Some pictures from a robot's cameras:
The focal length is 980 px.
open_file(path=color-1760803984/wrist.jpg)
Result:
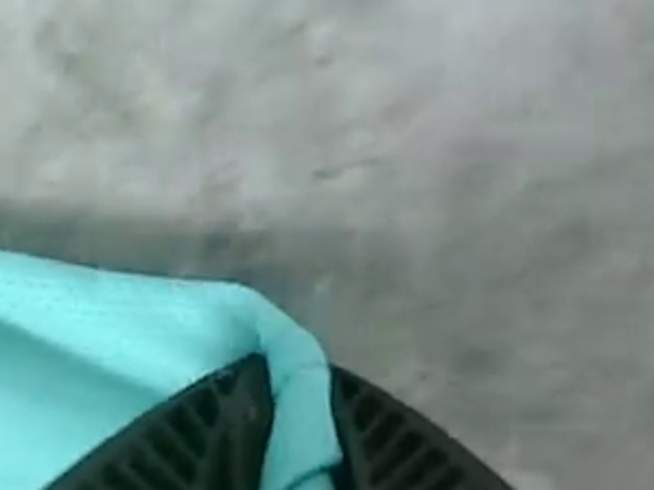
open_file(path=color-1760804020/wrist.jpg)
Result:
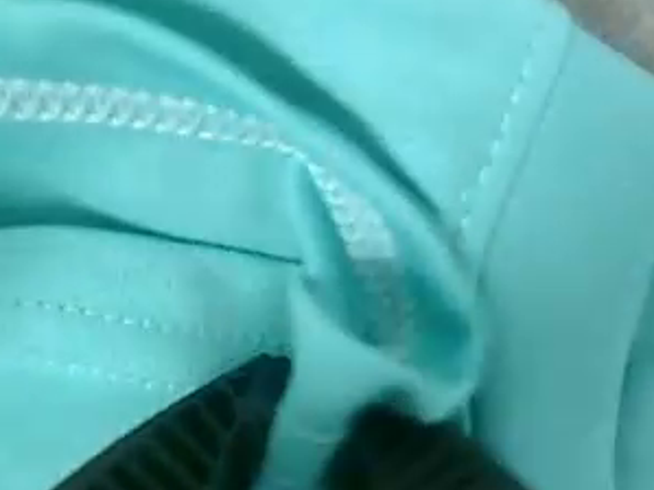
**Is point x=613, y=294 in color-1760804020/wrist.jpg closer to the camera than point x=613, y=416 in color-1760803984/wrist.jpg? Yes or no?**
Yes

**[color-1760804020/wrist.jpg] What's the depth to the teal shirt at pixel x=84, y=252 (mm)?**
123 mm

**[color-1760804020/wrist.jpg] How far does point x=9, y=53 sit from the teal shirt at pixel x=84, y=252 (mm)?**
25 mm

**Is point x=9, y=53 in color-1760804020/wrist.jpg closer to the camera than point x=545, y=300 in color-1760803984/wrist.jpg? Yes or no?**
Yes

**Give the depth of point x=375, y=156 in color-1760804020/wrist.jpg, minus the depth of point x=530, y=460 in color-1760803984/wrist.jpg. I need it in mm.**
-25 mm

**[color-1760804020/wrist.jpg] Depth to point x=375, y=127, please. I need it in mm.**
120 mm

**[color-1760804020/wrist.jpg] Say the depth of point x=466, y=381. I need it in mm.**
119 mm

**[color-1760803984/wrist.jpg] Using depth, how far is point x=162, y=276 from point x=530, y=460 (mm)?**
60 mm

